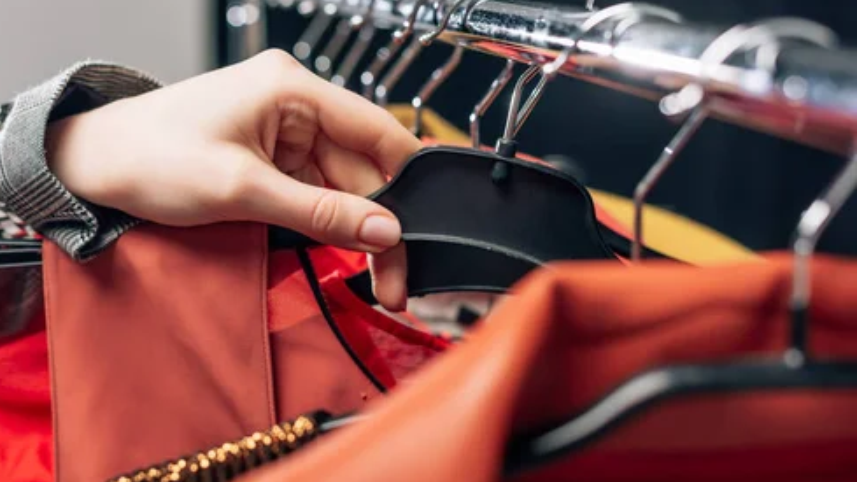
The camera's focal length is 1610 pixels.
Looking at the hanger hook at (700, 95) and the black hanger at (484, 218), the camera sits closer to the hanger hook.
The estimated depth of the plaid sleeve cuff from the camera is 0.646 meters.
